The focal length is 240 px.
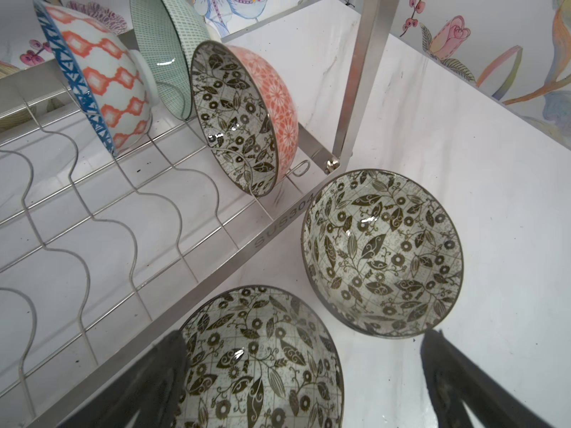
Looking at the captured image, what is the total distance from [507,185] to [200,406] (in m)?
0.389

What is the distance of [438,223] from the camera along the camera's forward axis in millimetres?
181

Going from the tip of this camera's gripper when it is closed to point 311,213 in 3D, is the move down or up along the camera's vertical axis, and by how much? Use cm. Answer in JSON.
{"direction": "up", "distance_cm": 4.9}

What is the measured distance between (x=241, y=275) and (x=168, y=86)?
0.225 m

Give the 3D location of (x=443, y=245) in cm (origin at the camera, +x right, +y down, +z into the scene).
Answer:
(12.2, 2.3, 17.7)

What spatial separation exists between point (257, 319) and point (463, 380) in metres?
0.162

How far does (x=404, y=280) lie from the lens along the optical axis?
0.198 m

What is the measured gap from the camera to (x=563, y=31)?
297 millimetres

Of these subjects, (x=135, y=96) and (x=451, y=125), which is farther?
(x=451, y=125)

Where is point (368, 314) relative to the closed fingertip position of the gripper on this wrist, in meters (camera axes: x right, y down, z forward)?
(0.057, 0.023, 0.086)

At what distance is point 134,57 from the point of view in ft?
0.735

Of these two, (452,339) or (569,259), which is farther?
(569,259)

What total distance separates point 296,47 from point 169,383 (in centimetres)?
43.7

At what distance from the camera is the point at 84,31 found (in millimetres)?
188

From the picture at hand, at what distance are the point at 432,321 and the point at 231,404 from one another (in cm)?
15.8

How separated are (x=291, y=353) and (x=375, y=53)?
21.4 cm

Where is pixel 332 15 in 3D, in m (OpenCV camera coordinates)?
(0.087, -0.345, 0.431)

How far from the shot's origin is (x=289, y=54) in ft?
1.254

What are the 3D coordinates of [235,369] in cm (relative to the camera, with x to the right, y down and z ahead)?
(-3.9, 11.7, 20.1)

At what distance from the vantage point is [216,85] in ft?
0.737

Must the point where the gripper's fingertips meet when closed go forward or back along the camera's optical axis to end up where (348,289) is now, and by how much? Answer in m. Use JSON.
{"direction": "forward", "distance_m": 0.104}

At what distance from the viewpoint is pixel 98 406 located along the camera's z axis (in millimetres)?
66

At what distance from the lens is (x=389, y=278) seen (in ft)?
0.668

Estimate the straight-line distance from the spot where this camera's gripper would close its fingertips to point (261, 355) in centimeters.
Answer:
12.9

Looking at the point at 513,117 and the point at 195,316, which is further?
the point at 513,117

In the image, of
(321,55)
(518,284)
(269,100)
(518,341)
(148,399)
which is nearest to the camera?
(148,399)

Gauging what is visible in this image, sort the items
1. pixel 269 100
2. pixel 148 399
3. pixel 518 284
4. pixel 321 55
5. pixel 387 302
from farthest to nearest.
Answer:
pixel 321 55 > pixel 518 284 > pixel 387 302 > pixel 269 100 > pixel 148 399
